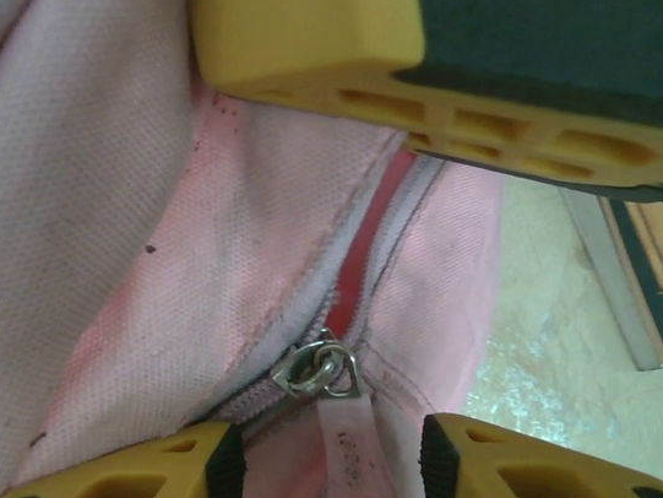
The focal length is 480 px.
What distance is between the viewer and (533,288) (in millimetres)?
283

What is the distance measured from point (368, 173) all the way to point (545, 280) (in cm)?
24.5

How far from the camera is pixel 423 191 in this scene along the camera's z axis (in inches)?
4.23

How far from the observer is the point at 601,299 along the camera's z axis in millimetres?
288

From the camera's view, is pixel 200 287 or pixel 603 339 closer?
pixel 200 287

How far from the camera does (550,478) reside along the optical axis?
0.230ft

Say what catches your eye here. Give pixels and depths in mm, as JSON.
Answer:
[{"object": "metal slider", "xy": [314, 371], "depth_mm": 94}]

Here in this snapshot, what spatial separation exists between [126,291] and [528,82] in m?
0.062

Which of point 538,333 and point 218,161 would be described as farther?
point 538,333

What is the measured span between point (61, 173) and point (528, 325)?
26.9cm

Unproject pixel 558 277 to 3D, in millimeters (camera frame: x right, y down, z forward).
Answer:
(136, 17, 287)

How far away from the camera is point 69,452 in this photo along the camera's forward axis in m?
0.070

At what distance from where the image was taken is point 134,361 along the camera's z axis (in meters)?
0.072

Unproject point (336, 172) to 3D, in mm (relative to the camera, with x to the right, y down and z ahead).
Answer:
(1, -12, 76)

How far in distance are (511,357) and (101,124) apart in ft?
0.851

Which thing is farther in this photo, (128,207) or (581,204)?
(581,204)

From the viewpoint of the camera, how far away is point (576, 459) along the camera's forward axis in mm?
70

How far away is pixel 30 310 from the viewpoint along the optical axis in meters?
0.061
